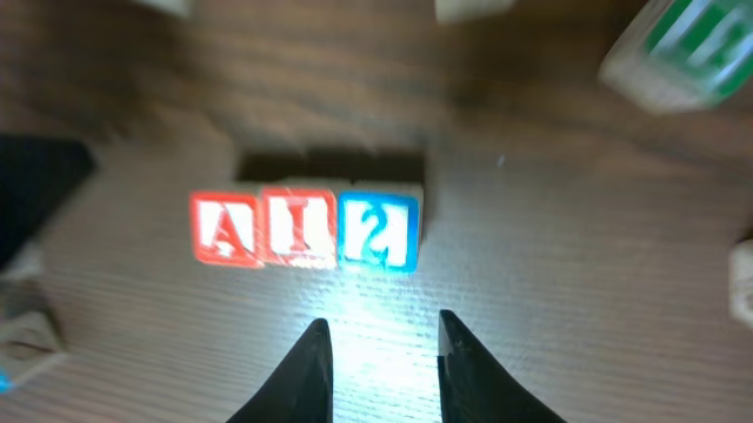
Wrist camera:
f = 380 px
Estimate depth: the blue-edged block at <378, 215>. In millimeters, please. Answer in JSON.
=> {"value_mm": 138}
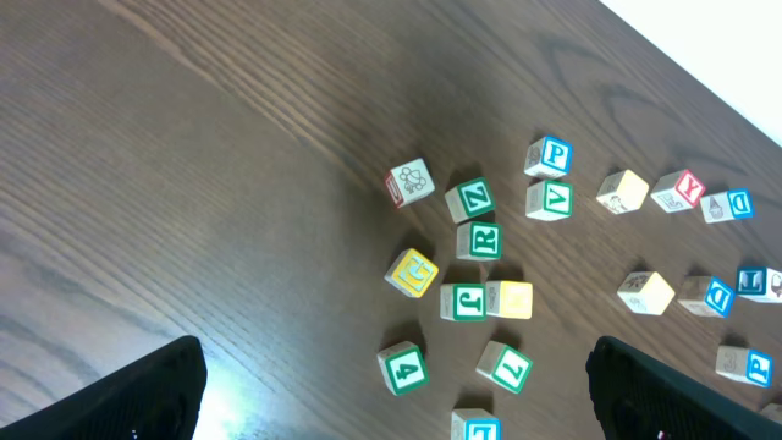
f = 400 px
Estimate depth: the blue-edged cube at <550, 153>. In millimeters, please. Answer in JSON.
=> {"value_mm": 370}
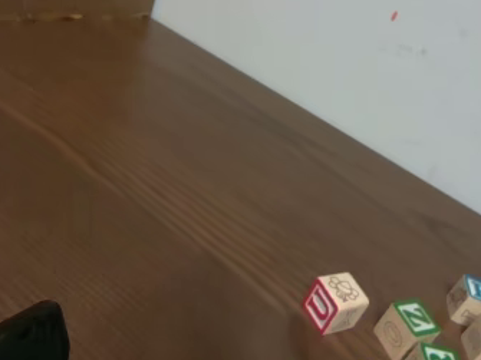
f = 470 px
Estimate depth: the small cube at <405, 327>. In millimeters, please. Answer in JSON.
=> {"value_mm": 327}
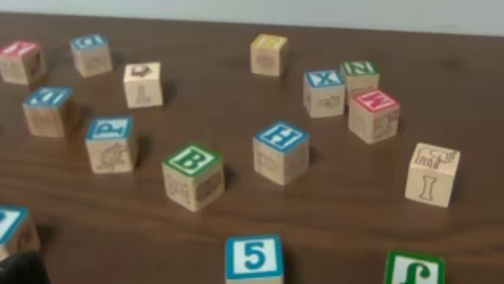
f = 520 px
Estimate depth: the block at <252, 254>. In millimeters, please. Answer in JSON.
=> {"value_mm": 278}
